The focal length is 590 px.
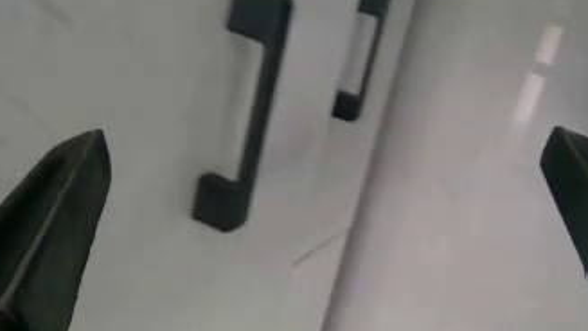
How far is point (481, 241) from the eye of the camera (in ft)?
2.09

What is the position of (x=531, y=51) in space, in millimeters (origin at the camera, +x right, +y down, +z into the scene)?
(226, -110, 582)

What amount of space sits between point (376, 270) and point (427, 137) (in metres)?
0.17

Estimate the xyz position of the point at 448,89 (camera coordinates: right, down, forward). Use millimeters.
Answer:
(155, -78, 614)

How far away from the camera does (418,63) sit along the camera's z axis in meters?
0.61

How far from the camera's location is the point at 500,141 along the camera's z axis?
2.005 ft

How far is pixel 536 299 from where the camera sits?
61.7 cm

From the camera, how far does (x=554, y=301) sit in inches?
23.96

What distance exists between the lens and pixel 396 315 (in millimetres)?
704

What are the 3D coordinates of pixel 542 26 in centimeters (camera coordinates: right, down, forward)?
(23.3, -13.2, 57.4)

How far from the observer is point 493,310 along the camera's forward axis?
0.64 m

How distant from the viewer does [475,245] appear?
643 mm

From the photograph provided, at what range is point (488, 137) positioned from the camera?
24.26 inches
